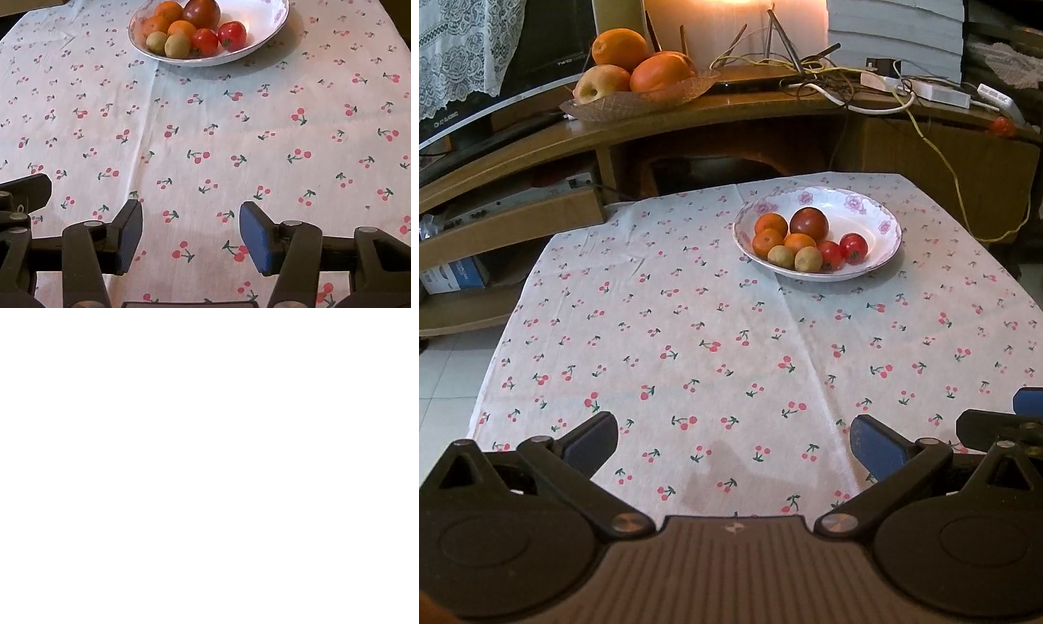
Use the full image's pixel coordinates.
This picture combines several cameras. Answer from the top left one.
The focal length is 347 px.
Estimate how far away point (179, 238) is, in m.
0.234
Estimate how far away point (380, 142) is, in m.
0.249
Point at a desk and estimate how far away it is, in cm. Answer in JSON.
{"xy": [282, 122], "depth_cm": 28.5}
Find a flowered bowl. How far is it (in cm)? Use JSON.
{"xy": [264, 15], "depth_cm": 37.7}
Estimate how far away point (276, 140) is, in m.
0.274
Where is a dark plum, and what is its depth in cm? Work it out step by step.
Pixel: (201, 11)
Edge pixels: (182, 11), (220, 12)
Apparent size = √((220 - 182)² + (12 - 11)²) = 38 px
True size ≈ 4.1 cm
Depth = focal length × true size / apparent size = 347 × 4.1 / 38 = 37.4 cm
